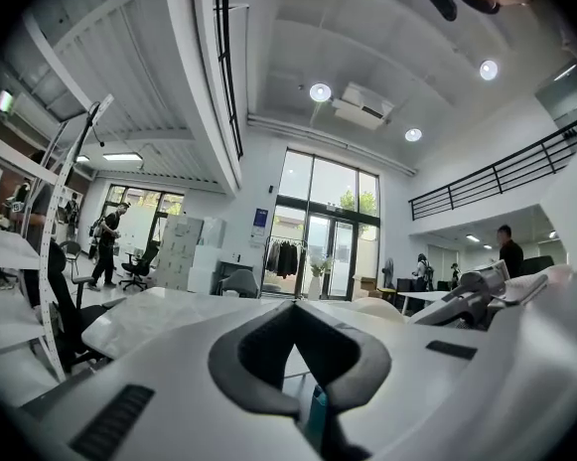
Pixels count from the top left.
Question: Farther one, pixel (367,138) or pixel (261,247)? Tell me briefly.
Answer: I'd go with pixel (367,138).

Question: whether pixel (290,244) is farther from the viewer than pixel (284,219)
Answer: nope

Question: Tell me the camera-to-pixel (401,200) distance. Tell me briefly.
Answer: Approximately 456 cm.

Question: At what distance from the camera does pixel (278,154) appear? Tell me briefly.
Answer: 413 cm or so.

